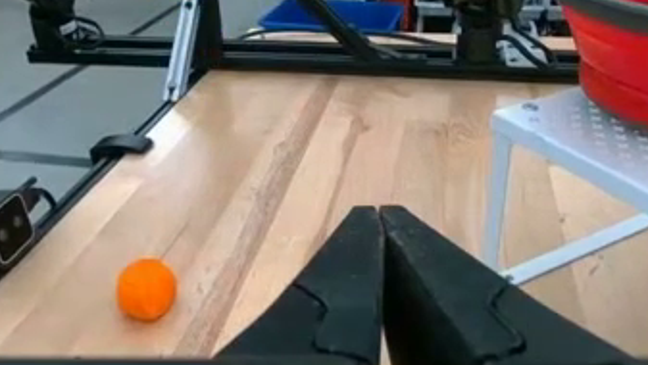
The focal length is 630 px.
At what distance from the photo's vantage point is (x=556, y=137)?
0.350 m

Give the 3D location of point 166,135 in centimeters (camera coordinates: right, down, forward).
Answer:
(-17.2, -5.2, 67.2)

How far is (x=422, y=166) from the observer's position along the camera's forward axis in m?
0.599

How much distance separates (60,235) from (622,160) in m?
0.427

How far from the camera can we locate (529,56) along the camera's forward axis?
30.46 inches

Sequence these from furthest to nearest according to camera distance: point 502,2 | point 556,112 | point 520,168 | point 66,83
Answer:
point 66,83 > point 502,2 > point 520,168 > point 556,112

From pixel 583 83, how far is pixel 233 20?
343.0cm

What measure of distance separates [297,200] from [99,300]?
0.185 meters

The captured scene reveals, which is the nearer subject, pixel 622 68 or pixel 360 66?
pixel 622 68

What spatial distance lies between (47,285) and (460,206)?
33.6 centimetres

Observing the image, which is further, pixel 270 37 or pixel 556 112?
pixel 270 37

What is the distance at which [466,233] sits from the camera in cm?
50.7

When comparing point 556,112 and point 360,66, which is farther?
point 360,66

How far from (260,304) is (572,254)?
0.776ft

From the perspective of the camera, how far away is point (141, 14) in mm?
3634

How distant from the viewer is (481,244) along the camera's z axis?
492 mm

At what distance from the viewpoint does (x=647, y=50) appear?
0.296 meters

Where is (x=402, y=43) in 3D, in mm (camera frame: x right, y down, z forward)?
(115, -205, 894)

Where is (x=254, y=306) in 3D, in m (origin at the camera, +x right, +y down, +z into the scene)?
(-0.048, 0.085, 0.440)

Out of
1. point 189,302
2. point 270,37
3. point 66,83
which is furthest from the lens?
point 66,83

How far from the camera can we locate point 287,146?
0.642 metres

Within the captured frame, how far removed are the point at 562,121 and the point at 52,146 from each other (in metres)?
2.396

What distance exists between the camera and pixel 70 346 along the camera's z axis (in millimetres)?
412
